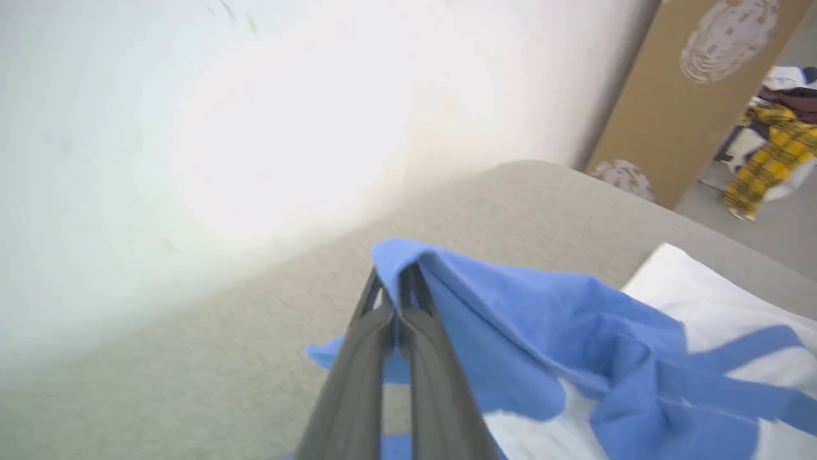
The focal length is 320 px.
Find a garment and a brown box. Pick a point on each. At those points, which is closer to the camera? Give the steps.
Garment: at (665, 385), depth ~ 20.9 cm
Brown box: at (713, 43), depth ~ 60.1 cm
Depths: 20.9 < 60.1
Closer to the camera: garment
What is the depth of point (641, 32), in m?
0.798
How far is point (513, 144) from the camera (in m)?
0.703
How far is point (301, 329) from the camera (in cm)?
24.4
